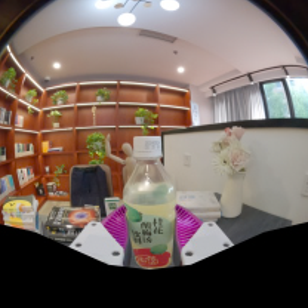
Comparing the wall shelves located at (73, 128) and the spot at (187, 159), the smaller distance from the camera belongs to the spot at (187, 159).
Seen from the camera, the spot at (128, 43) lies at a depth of 4 feet.
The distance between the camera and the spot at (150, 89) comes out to 8 feet.
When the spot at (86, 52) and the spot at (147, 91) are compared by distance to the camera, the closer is the spot at (86, 52).
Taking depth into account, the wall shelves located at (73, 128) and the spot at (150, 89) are 6 feet apart.
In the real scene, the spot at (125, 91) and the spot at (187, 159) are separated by 7 feet, point to point.
